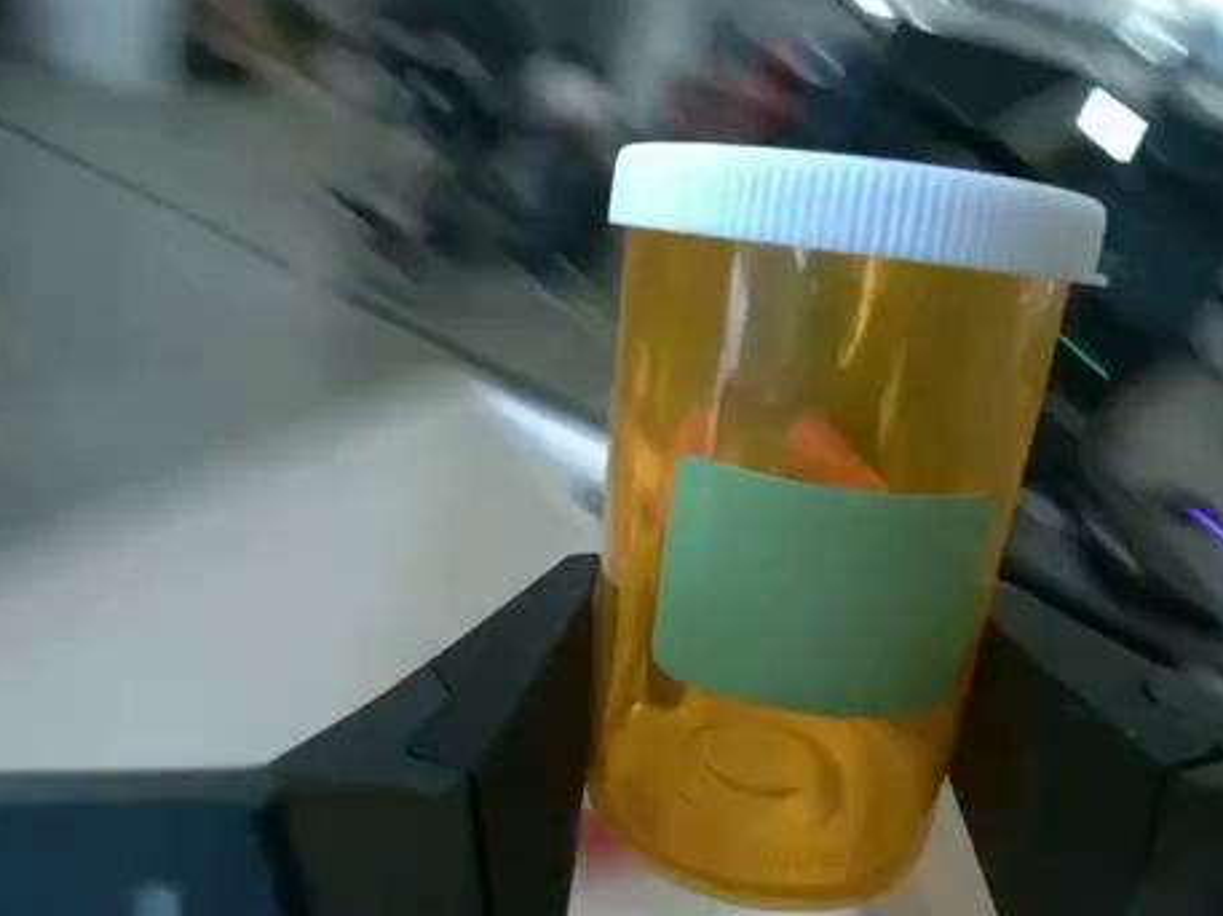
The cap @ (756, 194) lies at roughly 68 mm from the camera.
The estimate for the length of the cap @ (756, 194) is 42 mm.
